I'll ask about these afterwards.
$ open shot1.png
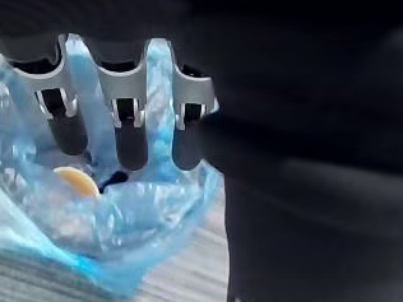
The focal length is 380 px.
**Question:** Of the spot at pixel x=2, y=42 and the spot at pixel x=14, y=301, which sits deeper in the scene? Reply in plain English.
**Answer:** Seen from the camera, of the spot at pixel x=2, y=42 and the spot at pixel x=14, y=301 the further one is the spot at pixel x=14, y=301.

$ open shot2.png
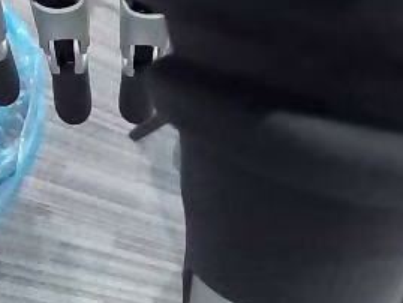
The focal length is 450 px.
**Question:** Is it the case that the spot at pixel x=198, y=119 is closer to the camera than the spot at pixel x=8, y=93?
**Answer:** Yes.

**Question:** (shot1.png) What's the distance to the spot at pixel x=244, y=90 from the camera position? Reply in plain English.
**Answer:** The spot at pixel x=244, y=90 sits 6.0 cm from the camera.

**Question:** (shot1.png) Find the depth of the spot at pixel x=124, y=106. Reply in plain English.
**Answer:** The depth of the spot at pixel x=124, y=106 is 15.3 cm.

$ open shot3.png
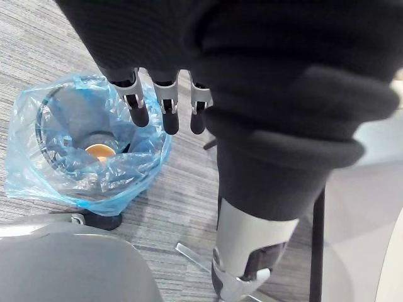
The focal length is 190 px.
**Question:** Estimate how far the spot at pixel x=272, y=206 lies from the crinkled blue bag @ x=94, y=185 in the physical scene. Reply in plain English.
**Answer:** Between the crinkled blue bag @ x=94, y=185 and the spot at pixel x=272, y=206, the distance is 29.2 cm.

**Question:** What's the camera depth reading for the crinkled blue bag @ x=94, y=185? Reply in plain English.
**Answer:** The crinkled blue bag @ x=94, y=185 appears at a camera distance of 28.6 cm.

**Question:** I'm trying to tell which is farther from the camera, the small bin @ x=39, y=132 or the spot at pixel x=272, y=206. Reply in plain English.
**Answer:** Of the two, the small bin @ x=39, y=132 and the spot at pixel x=272, y=206, the farther is the small bin @ x=39, y=132.

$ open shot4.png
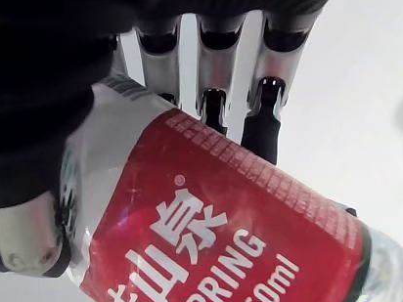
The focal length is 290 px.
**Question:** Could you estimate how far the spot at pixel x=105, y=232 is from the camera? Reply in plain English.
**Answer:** In this image, the depth of the spot at pixel x=105, y=232 is roughly 6.9 cm.

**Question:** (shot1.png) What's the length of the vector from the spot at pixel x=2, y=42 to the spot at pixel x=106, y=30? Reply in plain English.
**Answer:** As the crow flies, the spot at pixel x=2, y=42 to the spot at pixel x=106, y=30 is 3.5 cm.

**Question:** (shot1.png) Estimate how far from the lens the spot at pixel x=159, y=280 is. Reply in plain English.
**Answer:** The depth of the spot at pixel x=159, y=280 is 58.3 cm.

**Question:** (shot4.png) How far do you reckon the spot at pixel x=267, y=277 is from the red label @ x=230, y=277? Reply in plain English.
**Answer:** The real-world distance between the spot at pixel x=267, y=277 and the red label @ x=230, y=277 is approximately 0.8 cm.

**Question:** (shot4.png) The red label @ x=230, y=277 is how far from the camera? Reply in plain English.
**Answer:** The red label @ x=230, y=277 appears at a camera distance of 6.4 cm.

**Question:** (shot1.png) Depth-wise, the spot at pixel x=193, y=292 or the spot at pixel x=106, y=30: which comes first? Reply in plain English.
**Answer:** For the spot at pixel x=193, y=292 versus the spot at pixel x=106, y=30, closer to the camera is the spot at pixel x=106, y=30.

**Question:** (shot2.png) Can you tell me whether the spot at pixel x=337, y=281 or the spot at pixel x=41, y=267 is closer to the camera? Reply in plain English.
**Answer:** In the depth comparison of the spot at pixel x=337, y=281 and the spot at pixel x=41, y=267, the closer one is the spot at pixel x=337, y=281.

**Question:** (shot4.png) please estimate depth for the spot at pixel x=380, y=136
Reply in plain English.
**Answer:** The distance between the lens and the spot at pixel x=380, y=136 is 25.8 cm.

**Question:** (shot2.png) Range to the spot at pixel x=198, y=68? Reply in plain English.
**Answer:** In camera coordinates, the spot at pixel x=198, y=68 has a depth of 6.2 cm.

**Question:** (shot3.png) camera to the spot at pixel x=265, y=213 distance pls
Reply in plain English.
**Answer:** The estimated depth of the spot at pixel x=265, y=213 from the camera is 6.7 cm.

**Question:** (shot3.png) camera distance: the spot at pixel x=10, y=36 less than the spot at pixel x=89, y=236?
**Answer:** No.

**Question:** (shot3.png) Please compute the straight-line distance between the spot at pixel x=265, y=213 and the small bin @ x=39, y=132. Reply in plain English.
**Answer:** The small bin @ x=39, y=132 lies at a distance from the spot at pixel x=265, y=213 of about 36.9 cm.

